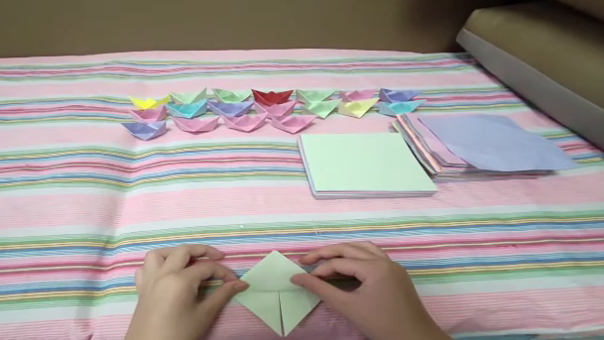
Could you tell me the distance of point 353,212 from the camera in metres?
0.377

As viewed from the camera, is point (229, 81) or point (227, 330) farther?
point (229, 81)

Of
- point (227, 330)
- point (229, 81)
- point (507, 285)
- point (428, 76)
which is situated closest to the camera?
point (227, 330)

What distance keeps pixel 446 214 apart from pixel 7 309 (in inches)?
18.15

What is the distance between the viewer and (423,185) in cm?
41.3

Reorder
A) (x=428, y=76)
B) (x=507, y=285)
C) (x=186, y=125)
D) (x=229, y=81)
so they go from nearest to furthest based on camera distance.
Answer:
(x=507, y=285) < (x=186, y=125) < (x=229, y=81) < (x=428, y=76)

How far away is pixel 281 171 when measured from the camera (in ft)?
1.362

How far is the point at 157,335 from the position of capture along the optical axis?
0.197 metres

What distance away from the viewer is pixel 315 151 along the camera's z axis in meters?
0.441

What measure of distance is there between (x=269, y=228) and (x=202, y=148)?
0.183 metres

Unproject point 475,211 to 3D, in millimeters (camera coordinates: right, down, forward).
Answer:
(190, 64, 407)

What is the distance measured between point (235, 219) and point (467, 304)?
0.776 feet

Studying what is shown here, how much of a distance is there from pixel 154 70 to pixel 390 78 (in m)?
0.448

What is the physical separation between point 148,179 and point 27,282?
0.189m

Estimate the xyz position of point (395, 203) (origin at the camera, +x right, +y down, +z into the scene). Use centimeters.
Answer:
(10.3, 5.3, 39.8)

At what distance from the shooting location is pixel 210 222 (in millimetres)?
335

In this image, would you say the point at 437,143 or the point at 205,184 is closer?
the point at 205,184

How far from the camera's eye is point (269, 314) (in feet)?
0.894

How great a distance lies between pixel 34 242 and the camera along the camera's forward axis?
27.4 centimetres

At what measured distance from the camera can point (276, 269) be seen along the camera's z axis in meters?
0.298

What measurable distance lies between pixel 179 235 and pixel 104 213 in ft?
0.312

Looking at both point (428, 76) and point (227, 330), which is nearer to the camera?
point (227, 330)

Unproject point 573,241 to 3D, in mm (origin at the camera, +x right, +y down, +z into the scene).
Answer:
(277, 102, 400)
